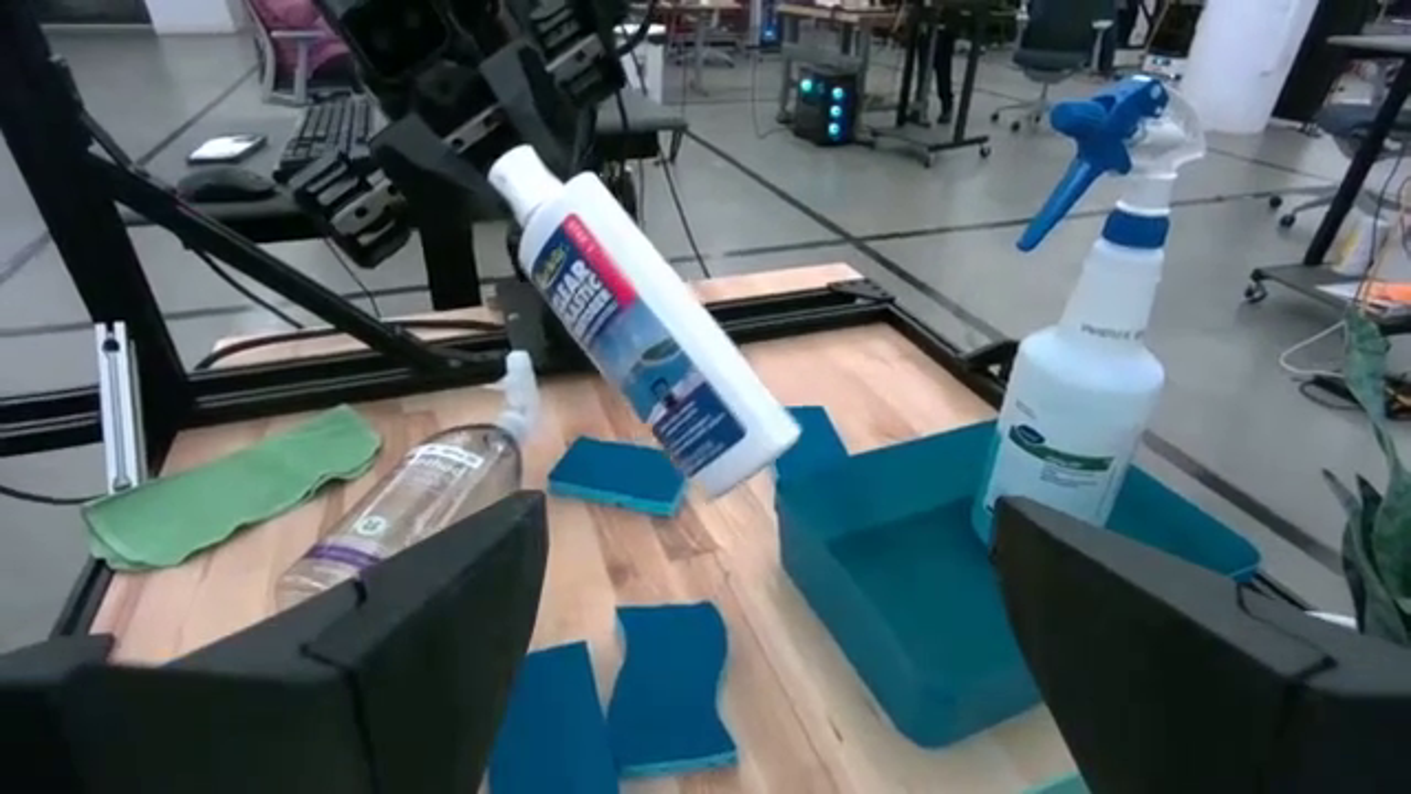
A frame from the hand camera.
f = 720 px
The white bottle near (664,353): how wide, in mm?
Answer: Approx. 54 mm
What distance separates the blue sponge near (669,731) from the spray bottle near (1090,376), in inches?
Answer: Approx. 12.5 in
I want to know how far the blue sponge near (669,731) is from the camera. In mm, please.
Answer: Approx. 389 mm
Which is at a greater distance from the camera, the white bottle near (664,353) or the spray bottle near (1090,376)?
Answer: The spray bottle
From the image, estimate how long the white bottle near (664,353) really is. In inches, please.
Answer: Approx. 7.1 in
